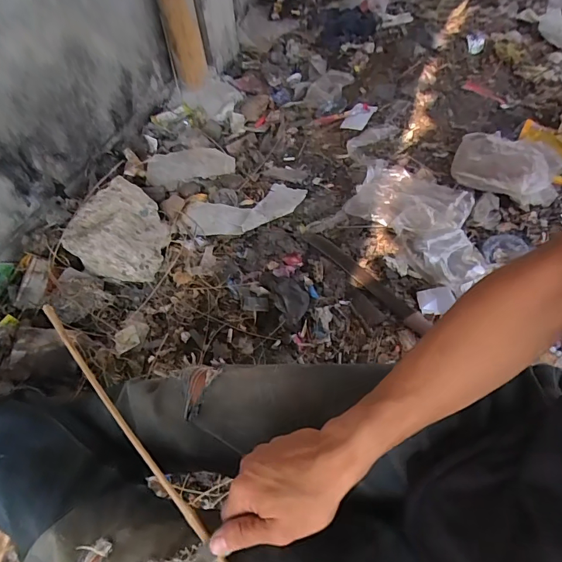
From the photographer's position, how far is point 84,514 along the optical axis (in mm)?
429

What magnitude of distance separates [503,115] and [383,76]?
0.349 m

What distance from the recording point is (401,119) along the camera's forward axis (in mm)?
1132

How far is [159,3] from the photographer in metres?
1.063

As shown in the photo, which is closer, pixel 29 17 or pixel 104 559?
pixel 104 559

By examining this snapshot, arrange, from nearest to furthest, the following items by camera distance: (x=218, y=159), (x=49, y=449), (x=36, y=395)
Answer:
(x=49, y=449), (x=36, y=395), (x=218, y=159)

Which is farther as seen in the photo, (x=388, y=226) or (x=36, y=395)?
(x=388, y=226)

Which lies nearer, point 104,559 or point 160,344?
point 104,559

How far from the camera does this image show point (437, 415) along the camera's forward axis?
14.86 inches

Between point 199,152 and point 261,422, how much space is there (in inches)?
32.27

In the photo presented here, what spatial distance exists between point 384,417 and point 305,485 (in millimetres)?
89

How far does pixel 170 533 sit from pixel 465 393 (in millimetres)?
298

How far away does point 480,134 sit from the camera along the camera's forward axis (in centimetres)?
104.1

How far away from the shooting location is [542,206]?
922mm

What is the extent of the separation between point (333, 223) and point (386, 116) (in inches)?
14.74

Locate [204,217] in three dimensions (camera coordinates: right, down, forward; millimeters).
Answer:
(-185, -153, 1030)

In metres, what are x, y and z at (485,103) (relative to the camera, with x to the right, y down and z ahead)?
(0.532, -0.463, 1.114)

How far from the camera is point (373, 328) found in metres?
0.831

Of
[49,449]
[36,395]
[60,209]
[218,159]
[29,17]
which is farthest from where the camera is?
[218,159]

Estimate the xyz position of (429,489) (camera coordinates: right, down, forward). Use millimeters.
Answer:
(133, 186, 381)

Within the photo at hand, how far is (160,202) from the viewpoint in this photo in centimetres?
103.2

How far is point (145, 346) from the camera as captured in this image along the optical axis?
33.74 inches

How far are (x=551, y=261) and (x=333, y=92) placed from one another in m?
1.055
